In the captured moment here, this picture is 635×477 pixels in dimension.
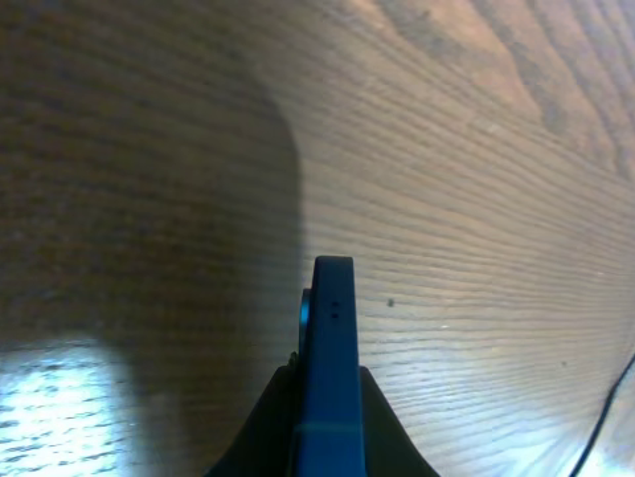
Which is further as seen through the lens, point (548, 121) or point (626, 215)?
point (626, 215)

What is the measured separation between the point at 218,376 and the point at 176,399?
11 mm

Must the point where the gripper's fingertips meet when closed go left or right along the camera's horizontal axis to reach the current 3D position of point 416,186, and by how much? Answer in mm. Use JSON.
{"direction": "right", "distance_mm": 29}

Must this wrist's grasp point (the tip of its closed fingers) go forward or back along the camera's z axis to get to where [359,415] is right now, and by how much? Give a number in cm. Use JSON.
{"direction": "back", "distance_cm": 2.9}

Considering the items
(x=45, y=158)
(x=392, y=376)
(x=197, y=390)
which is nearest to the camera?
(x=45, y=158)

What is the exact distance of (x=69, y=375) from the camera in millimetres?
85

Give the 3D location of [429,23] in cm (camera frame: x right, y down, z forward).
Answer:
(2.9, -5.7, 11.2)

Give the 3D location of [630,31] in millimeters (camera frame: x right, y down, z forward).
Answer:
(133, -88, 179)

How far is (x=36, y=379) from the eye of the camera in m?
0.082

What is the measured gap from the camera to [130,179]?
8.1 centimetres

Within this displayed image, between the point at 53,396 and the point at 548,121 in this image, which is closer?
the point at 53,396

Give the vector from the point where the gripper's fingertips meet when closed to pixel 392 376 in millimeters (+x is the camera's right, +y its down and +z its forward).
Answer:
(26, 16, 59)

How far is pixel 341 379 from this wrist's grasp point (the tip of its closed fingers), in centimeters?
2.4

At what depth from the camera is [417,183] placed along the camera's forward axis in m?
0.129

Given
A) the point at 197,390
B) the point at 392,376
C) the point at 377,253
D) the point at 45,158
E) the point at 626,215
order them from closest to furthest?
the point at 45,158
the point at 197,390
the point at 377,253
the point at 392,376
the point at 626,215

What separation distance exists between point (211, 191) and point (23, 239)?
3.4 centimetres

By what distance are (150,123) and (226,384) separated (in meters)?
0.066

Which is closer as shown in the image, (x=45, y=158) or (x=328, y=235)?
(x=45, y=158)

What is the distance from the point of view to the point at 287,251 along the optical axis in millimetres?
108

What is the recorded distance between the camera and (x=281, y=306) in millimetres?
113

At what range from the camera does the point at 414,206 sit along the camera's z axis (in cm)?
13.2

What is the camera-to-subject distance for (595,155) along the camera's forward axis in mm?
196

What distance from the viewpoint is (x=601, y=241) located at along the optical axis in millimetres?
233

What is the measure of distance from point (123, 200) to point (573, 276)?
227 millimetres

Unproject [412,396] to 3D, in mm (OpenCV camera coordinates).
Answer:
(37, 62, 166)

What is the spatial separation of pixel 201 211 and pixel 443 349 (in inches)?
4.65

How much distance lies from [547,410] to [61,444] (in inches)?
10.83
